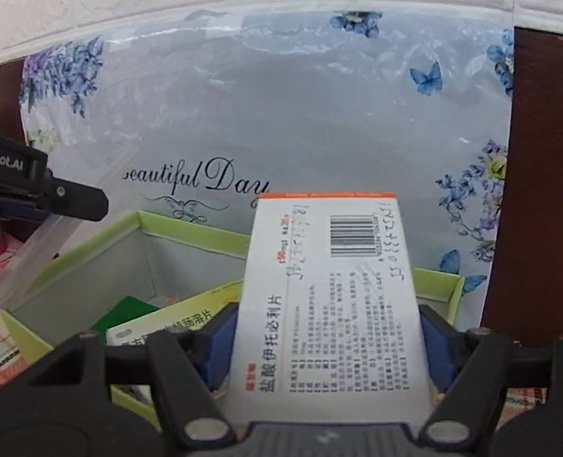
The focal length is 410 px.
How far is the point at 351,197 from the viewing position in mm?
171

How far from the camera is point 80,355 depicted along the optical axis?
0.08 meters

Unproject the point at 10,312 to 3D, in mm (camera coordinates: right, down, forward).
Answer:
(-197, 61, 246)

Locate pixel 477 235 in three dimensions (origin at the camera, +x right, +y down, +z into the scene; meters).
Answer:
(0.121, 0.005, 0.236)

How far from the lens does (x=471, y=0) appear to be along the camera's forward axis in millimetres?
202

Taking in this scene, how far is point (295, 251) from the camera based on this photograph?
0.502ft

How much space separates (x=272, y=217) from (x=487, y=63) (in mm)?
148

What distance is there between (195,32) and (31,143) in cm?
27.3

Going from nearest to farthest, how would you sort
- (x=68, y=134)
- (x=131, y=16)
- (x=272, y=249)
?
(x=272, y=249)
(x=131, y=16)
(x=68, y=134)

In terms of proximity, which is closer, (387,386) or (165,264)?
(387,386)

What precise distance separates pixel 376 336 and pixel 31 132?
44.8 cm

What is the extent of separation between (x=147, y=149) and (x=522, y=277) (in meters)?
0.30

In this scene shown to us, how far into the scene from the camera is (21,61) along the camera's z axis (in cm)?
38.9

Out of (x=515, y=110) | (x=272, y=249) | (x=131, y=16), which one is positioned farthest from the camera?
(x=131, y=16)

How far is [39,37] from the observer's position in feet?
1.26

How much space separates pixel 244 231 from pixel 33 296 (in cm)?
17.4

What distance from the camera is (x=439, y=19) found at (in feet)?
0.66

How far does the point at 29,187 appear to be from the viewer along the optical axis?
14.2 cm

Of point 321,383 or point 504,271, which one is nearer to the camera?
point 321,383

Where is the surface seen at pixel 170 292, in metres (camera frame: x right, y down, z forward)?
(-0.105, 0.060, 0.378)

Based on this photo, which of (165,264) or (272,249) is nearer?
(272,249)

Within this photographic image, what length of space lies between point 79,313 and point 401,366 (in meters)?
0.29

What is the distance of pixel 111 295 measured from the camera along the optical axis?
1.118 ft
